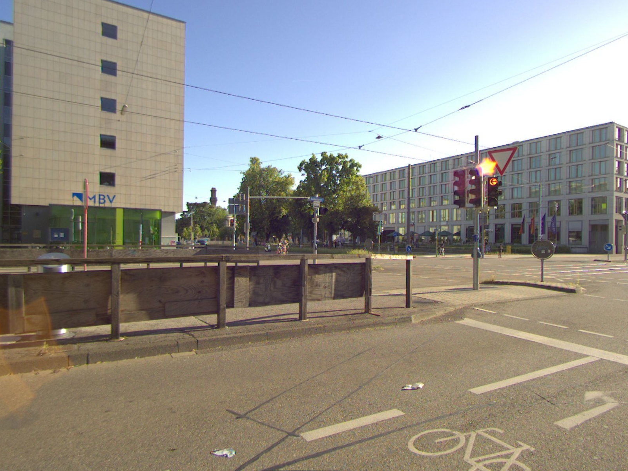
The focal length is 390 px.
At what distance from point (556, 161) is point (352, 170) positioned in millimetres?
43823

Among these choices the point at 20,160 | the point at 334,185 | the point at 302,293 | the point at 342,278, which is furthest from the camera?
the point at 334,185

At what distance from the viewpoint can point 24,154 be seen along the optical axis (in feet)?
104

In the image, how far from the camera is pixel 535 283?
12388 mm

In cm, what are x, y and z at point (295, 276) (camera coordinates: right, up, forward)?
(-31, -66, 648)

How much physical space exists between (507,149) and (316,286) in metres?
7.49

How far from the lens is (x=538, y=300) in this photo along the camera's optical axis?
9624 millimetres

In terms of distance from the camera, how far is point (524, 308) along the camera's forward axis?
28.3ft

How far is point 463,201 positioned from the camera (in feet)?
37.6

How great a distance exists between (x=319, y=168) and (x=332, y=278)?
6106cm

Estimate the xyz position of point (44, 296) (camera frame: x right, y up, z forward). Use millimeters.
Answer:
(-3274, -708, 4575)

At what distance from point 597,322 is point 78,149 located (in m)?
38.5

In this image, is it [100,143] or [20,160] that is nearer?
[20,160]

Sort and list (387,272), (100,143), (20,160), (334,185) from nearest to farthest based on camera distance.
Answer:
1. (387,272)
2. (20,160)
3. (100,143)
4. (334,185)

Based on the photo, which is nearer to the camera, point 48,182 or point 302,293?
point 302,293

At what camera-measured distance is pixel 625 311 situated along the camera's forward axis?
332 inches

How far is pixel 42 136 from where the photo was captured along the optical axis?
32.5 m

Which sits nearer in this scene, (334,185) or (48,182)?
(48,182)

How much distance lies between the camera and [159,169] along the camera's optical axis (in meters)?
37.6

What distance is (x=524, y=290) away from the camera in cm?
1118

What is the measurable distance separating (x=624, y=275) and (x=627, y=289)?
552 centimetres

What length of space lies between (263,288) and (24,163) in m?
35.5

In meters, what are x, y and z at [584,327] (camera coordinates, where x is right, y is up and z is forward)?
(4.72, -1.54, 6.92)
